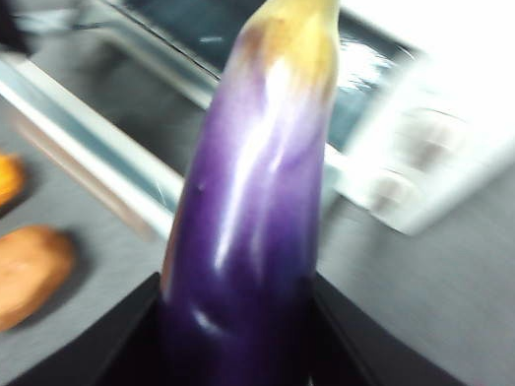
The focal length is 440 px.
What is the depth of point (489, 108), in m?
0.228
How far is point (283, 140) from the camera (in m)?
0.090
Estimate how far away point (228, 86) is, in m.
0.097
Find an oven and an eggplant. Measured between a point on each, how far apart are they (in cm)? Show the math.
Oven: pixel (418, 169), depth ≈ 29.5 cm
Eggplant: pixel (251, 220), depth ≈ 8.6 cm
Offset in the image plane ≈ 12.2 cm
Depth offset = 29.5 - 8.6 = 20.9 cm
Straight-line distance = √(offset in the image plane² + depth offset²) = √(12.2² + 20.9²) = 24.2 cm
